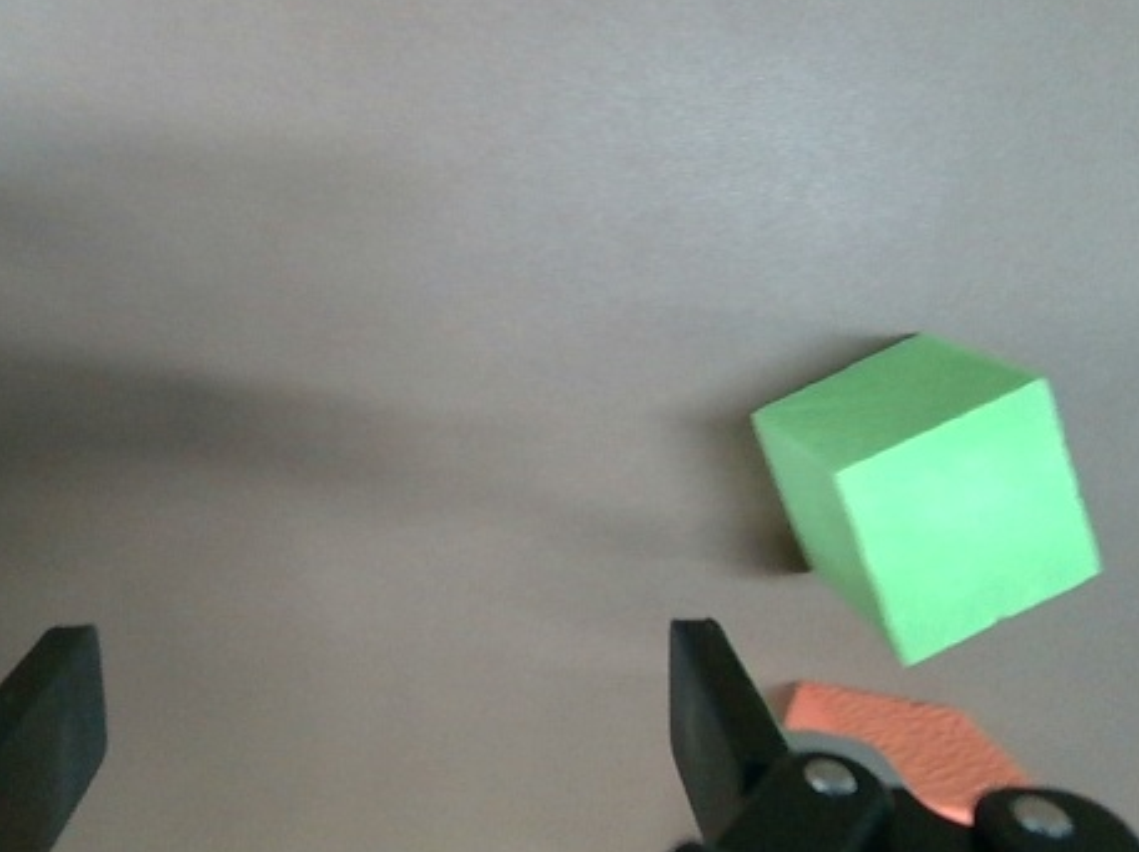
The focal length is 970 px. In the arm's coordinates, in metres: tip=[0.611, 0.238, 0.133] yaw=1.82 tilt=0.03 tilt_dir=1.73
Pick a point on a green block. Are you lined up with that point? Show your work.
Green block: at (933, 494)
Spot straight below the gripper: (399, 423)
Gap right in the image ≈ 0.138 m
Gap up in the image ≈ -0.007 m
Image right, in the arm's axes = (cos(yaw), sin(yaw)) = (cos(1.82), sin(1.82)) = (-0.247, 0.969)
Image up, in the arm's axes = (-sin(yaw), cos(yaw)) = (-0.969, -0.247)
Move = gap right × image right + gap up × image up = 0.138 × (-0.247, 0.969) + (-0.007) × (-0.969, -0.247) = (-0.027, 0.135) m
Target = tip + move = (0.611, 0.238) + (-0.027, 0.135) = (0.584, 0.373) m
Distance to move = √((-0.027)² + 0.135²) = 0.138 m
Lined up (within 0.02 m)? 0.138 ≥ 0.02, so no
